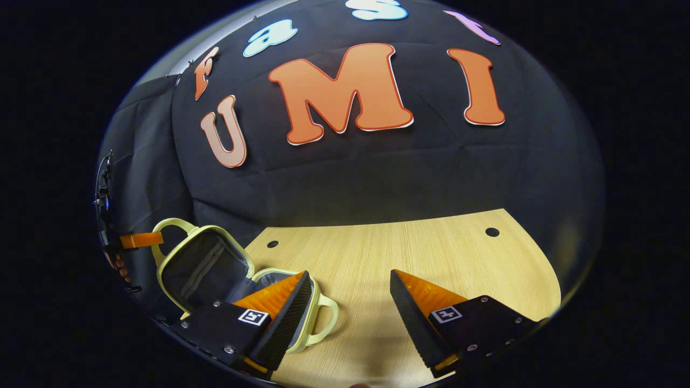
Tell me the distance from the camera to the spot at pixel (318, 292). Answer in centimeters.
Roughly 34.6 centimetres
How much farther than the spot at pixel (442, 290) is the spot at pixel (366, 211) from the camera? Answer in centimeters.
Roughly 51.4 centimetres
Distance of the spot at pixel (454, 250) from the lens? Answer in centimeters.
Roughly 42.6 centimetres
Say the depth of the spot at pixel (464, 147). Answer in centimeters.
Roughly 39.5 centimetres
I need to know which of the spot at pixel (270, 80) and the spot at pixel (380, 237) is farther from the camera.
The spot at pixel (380, 237)
